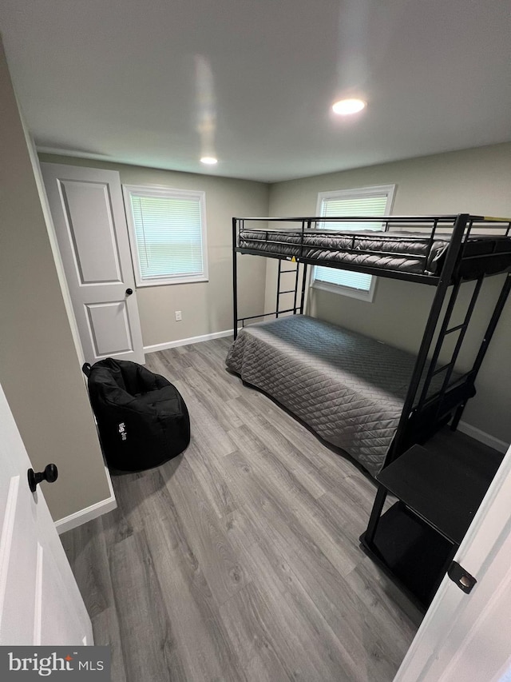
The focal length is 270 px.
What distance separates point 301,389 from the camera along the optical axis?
2316 millimetres

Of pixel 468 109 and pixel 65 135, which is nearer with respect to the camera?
pixel 468 109

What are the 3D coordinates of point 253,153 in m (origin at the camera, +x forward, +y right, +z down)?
(2.22, -0.02, -1.55)

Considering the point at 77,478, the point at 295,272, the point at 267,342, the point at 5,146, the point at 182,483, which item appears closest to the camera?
the point at 5,146

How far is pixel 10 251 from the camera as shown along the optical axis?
3.47 ft

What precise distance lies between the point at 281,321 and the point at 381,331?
1.11 metres

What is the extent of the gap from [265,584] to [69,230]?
3133 millimetres

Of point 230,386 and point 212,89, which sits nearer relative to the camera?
point 212,89

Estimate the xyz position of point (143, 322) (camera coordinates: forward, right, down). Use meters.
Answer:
(3.46, -1.45, -0.24)

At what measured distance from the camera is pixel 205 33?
0.85 m

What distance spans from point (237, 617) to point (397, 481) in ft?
3.08

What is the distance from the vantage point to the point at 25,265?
3.59ft

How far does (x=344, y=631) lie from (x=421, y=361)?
129 cm

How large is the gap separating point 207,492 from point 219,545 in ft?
1.14

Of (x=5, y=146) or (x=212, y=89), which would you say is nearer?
(x=5, y=146)

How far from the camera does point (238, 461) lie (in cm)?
199

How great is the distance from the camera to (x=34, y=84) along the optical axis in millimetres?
1181

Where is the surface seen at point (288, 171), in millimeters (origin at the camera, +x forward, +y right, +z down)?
(2945, 365, -1863)

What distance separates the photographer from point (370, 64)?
984 millimetres

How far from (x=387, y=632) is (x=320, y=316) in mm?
2756

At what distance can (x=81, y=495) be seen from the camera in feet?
5.05

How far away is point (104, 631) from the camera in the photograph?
1137mm

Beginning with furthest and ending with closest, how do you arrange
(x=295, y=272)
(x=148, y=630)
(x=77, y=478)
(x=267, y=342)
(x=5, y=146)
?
(x=295, y=272) → (x=267, y=342) → (x=77, y=478) → (x=148, y=630) → (x=5, y=146)
